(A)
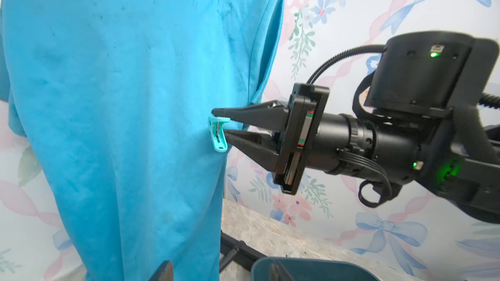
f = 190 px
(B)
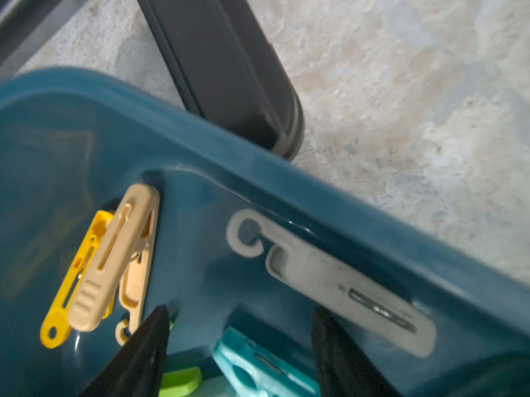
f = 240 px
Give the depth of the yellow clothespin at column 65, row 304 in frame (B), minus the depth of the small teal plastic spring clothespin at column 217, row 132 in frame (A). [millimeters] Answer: -95
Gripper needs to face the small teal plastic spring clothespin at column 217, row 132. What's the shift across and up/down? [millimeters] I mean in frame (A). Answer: left: 4, up: 21
